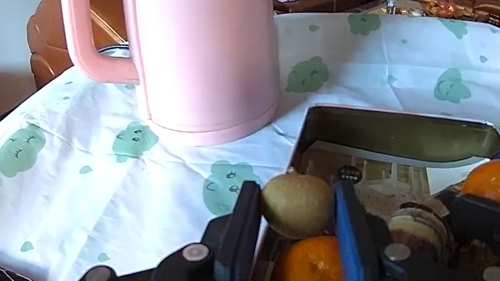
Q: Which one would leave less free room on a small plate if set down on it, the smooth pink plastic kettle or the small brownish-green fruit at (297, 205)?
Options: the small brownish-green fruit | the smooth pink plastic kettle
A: the smooth pink plastic kettle
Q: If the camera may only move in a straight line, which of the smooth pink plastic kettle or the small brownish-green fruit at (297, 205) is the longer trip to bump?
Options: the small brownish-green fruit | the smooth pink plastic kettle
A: the smooth pink plastic kettle
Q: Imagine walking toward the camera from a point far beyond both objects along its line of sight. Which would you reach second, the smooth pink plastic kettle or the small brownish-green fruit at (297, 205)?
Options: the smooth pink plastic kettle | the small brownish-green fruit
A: the small brownish-green fruit
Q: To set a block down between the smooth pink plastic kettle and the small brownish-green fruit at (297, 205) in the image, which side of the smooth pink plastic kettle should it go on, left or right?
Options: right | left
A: right
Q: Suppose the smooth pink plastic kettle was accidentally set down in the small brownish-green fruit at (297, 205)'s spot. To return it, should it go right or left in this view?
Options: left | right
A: left
